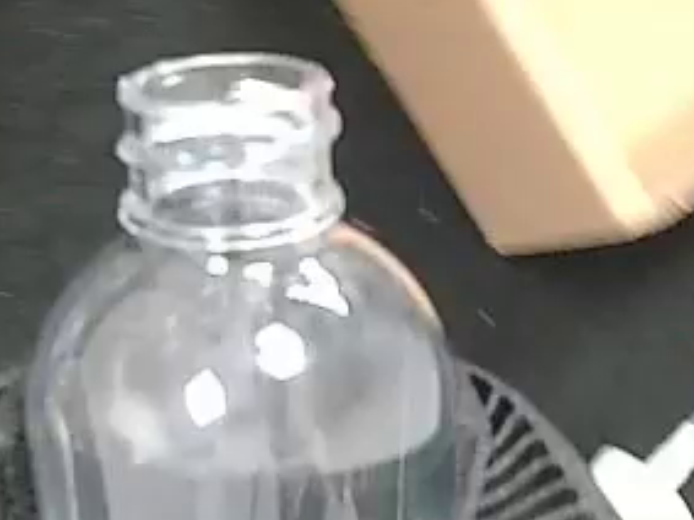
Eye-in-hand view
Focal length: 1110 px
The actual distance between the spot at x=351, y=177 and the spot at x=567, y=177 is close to 0.05 m.
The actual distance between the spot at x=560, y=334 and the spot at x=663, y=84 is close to 0.07 m.
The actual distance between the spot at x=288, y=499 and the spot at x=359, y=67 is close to 0.17 m.
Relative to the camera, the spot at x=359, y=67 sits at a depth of 0.26 m.
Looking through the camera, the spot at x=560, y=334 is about 0.26 m away.
